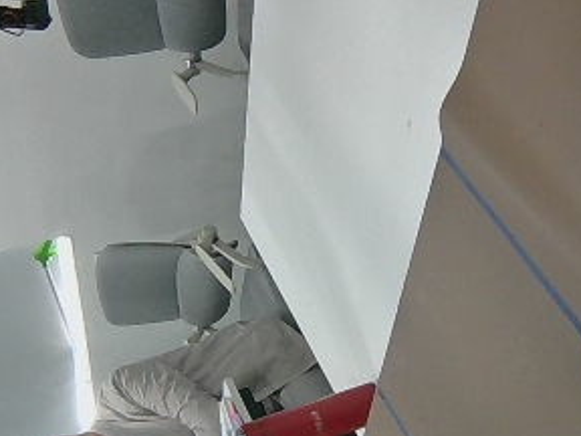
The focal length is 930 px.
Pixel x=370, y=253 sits 135 cm from the camera.
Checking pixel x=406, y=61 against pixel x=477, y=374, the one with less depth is pixel x=477, y=374.
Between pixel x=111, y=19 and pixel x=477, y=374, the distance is 179 cm.
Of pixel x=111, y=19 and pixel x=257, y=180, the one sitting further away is pixel x=111, y=19.
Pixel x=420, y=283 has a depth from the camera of 100 cm.
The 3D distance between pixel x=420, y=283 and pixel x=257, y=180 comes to 79 cm.
